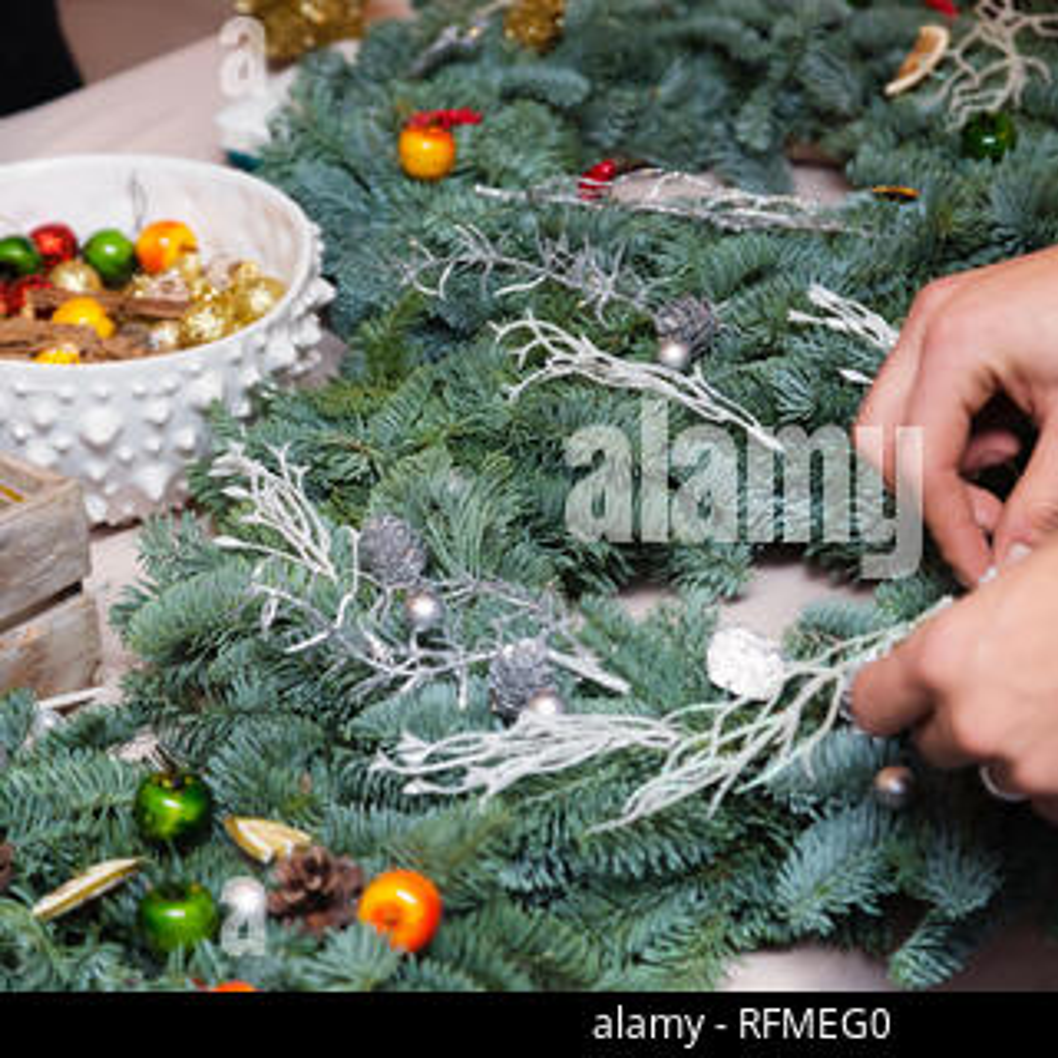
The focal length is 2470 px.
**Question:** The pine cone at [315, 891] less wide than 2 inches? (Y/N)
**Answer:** Y

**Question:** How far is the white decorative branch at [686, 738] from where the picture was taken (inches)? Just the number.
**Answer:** 34.8

